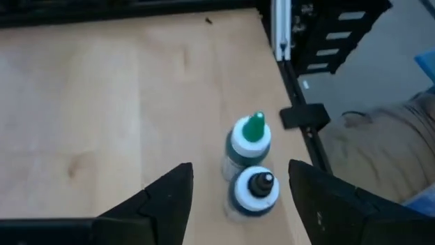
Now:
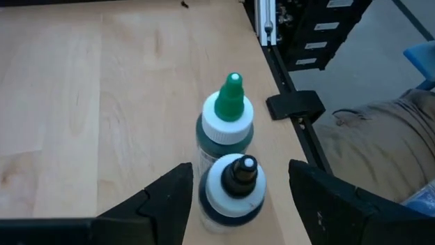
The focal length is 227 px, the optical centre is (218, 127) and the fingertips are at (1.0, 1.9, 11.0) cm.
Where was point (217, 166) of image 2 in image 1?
[244, 174]
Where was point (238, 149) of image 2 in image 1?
[258, 160]
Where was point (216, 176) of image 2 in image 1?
[243, 181]
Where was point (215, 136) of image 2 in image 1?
[242, 151]
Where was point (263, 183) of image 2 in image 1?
[277, 190]
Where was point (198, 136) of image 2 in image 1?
[227, 148]
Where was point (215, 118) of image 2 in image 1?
[242, 138]
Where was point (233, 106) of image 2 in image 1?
[256, 132]
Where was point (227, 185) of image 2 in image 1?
[251, 188]
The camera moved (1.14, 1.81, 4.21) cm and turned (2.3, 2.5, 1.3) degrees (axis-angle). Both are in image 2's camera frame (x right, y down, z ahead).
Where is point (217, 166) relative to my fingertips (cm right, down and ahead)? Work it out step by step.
In image 1: (244, 174)
Lens distortion: small
Without the rotation = (244, 174) rotated by (-2.3, -2.5, -1.3) degrees = (235, 183)
Disparity in x = 235 - 217 = 18 px
Pixels from centre = 235 - 218 = 17 px
Depth = (focal length * move right - pixels from centre * move ahead) / disparity = (227 * 1.14 - 17 * 4.21) / 18 = (258.78 - 71.57) / 18 = 187.21 / 18 = 10.4 cm
Right of the camera = (x - centre x) * depth / focal length = (217 - 218) * 10.4 / 227 = 0.0 cm
Down from the camera = (y - centre y) * depth / focal length = (166 - 127) * 10.4 / 227 = 1.8 cm
From the fingertips = (right, down, depth) - fingertips = (0.0, 1.8, 10.4) - (1.0, 1.9, 11.0) = (-1.0, -0.1, -0.6) cm
Is that point where the fingertips would close? yes
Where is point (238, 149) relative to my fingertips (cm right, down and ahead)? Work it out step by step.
In image 1: (258, 160)
Lens distortion: small
Without the rotation = (258, 160) rotated by (-2.3, -2.5, -1.3) degrees = (249, 168)
Disparity in y = 168 - 149 = 19 px
Pixels from centre = 168 - 127 = 41 px
Depth = (focal length * move down - pixels from centre * move ahead) / disparity = (227 * 1.81 - 41 * 4.21) / 19 = (410.87 - 172.61) / 19 = 238.26 / 19 = 12.5 cm
Right of the camera = (x - centre x) * depth / focal length = (238 - 218) * 12.5 / 227 = 1.1 cm
Down from the camera = (y - centre y) * depth / focal length = (149 - 127) * 12.5 / 227 = 1.2 cm
From the fingertips = (right, down, depth) - fingertips = (1.1, 1.2, 12.5) - (1.0, 1.9, 11.0) = (0.1, -0.7, 1.5) cm
Is that point where the fingertips would close? no
